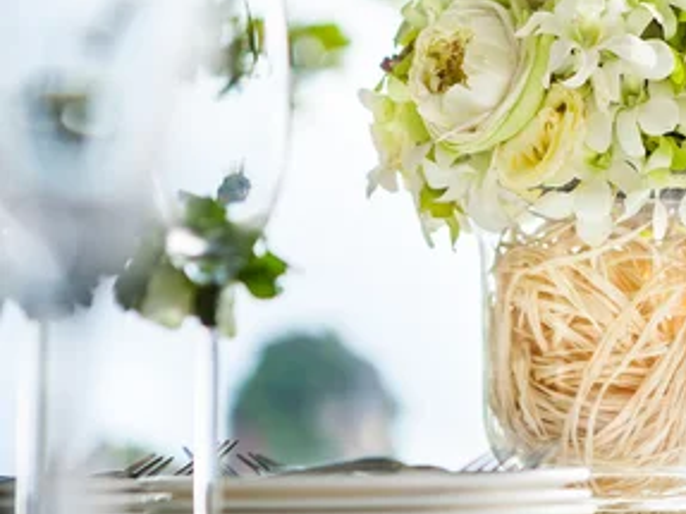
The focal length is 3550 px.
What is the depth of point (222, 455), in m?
1.67
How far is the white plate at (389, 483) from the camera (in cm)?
152.5
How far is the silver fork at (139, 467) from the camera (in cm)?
162.8
